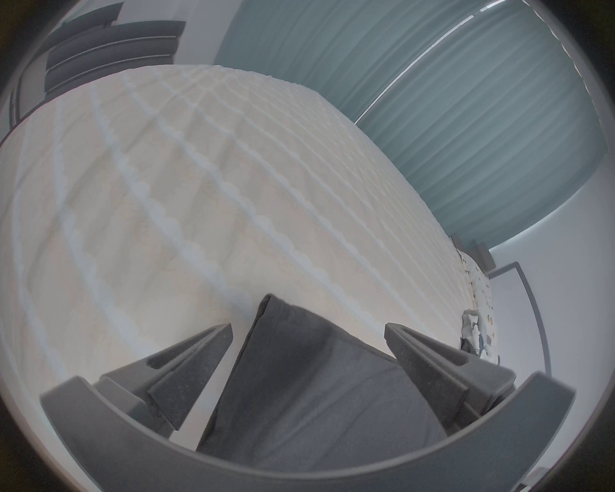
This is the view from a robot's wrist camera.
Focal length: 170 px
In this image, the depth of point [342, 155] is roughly 42.1 centimetres.
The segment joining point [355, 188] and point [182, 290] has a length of 36.7 centimetres.
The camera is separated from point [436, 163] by 100.6 centimetres.
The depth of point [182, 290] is 10.7 centimetres.
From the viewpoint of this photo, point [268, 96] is 37.8 centimetres away.
